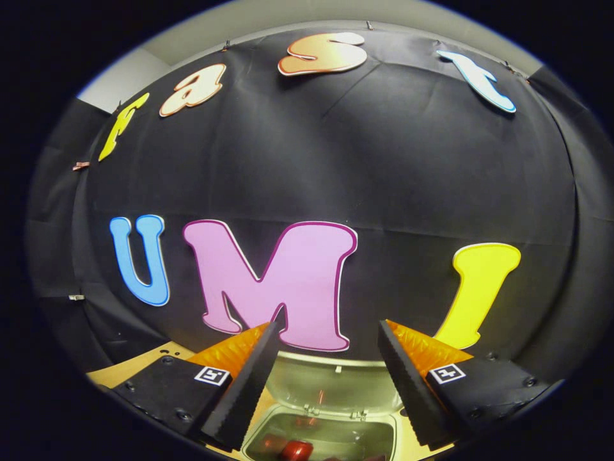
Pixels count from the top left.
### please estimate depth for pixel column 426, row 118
approx. 10.0 inches

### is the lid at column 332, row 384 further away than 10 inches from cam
no

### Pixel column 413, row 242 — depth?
approx. 11.1 inches

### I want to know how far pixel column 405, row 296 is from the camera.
approx. 11.6 inches

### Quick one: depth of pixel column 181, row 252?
approx. 15.5 inches

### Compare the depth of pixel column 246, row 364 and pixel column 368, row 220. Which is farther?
pixel column 368, row 220

